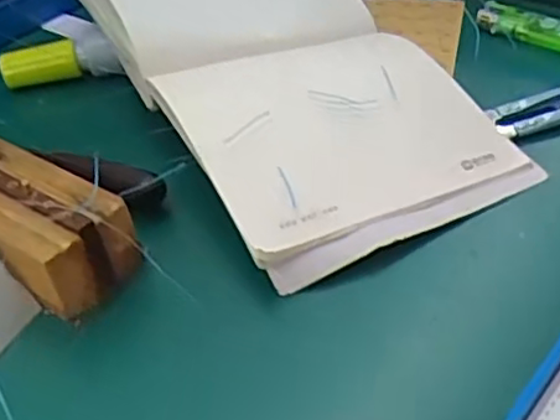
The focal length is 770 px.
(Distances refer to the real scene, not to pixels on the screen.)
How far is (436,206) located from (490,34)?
152 mm

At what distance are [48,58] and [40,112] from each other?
2.7 cm

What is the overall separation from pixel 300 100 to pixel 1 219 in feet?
0.418

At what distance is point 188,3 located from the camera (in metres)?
0.378

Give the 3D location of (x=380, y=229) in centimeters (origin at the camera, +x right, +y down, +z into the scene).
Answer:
(3.8, 0.7, 28.9)

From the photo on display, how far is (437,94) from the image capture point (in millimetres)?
342

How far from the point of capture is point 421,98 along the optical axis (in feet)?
1.111

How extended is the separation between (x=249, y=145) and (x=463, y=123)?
0.097 metres

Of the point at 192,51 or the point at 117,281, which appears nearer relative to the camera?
the point at 117,281

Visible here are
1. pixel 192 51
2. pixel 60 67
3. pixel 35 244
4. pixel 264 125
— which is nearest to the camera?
pixel 35 244

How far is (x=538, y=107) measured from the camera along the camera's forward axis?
0.344 metres

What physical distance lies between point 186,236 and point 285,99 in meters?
0.071

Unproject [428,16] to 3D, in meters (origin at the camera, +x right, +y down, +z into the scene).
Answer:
(0.082, -0.108, 0.425)

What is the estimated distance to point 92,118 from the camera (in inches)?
15.26

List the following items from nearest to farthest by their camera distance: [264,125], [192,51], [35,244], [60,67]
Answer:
[35,244] → [264,125] → [192,51] → [60,67]

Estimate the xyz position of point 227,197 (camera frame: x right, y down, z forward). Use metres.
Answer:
(-0.019, -0.005, 0.289)

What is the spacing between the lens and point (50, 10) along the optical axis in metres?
0.477

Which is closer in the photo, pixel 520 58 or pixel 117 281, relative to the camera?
pixel 117 281

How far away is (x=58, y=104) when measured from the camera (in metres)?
0.400

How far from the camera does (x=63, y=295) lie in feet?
0.898

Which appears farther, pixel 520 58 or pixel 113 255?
pixel 520 58

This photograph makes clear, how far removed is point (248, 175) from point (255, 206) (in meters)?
0.015

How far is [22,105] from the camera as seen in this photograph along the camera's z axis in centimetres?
40.6
